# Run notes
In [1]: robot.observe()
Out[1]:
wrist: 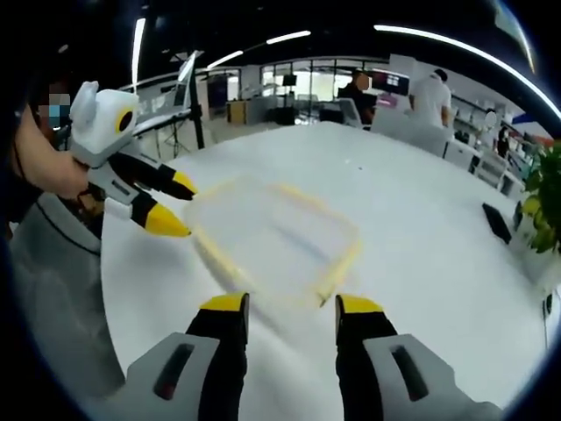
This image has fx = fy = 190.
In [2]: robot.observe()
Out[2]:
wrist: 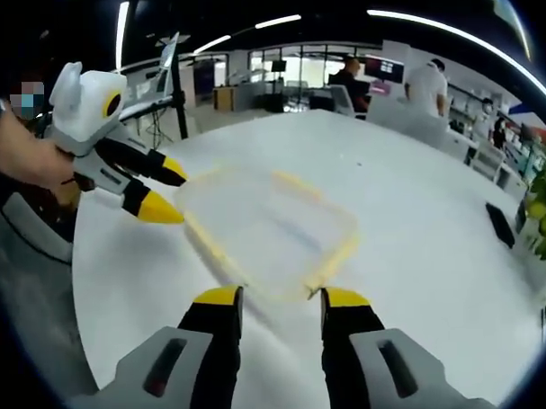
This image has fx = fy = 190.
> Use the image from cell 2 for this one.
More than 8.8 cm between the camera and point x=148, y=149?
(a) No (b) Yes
(b) Yes
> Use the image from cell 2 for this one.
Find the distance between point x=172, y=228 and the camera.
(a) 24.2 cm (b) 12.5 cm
(a) 24.2 cm
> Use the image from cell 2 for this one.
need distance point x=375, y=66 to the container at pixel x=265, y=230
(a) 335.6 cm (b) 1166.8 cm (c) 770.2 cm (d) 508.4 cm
(a) 335.6 cm
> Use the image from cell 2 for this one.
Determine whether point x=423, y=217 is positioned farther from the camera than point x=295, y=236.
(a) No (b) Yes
(b) Yes
